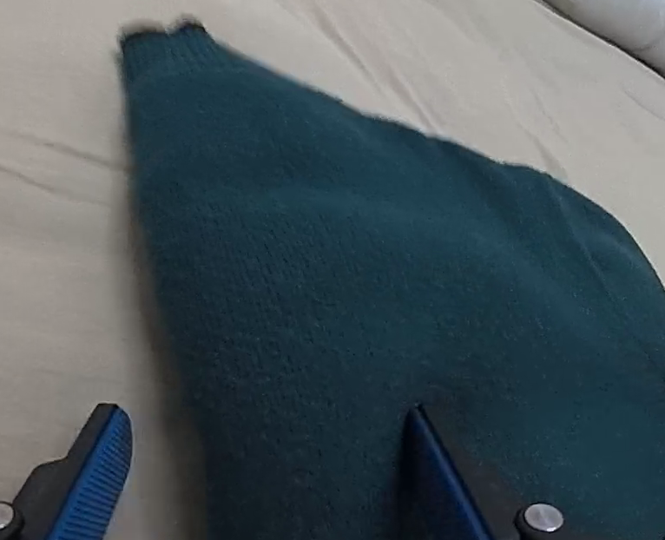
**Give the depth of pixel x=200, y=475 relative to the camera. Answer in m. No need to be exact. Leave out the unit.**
0.12

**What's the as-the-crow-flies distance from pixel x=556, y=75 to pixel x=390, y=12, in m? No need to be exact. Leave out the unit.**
0.18

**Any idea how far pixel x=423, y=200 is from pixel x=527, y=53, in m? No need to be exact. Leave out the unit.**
0.31

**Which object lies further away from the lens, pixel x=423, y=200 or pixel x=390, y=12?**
pixel x=390, y=12

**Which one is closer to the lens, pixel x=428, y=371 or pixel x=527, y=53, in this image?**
pixel x=428, y=371

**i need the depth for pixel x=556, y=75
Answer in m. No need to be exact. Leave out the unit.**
0.42

